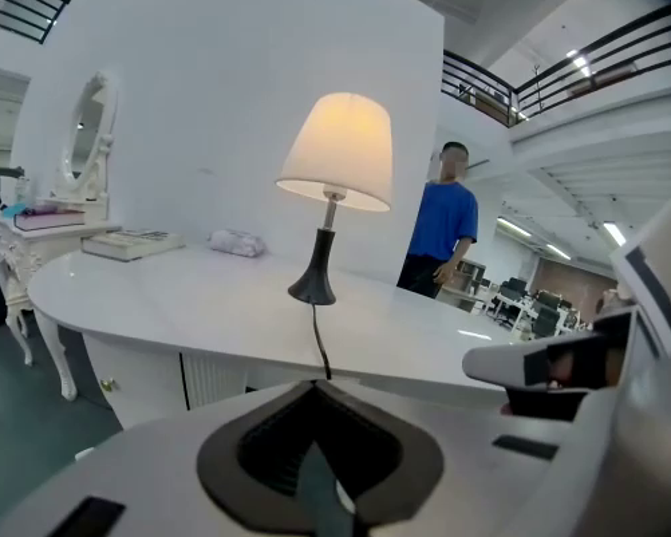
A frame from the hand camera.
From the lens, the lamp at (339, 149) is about twenty-eight centimetres away.
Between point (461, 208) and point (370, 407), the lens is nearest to point (370, 407).
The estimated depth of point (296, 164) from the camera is twenty-nine centimetres.
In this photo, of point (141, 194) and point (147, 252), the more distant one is point (141, 194).
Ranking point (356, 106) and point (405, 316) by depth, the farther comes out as point (405, 316).
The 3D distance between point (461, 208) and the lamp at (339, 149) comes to one hundred thirty centimetres.
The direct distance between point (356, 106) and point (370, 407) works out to thirty-seven centimetres.
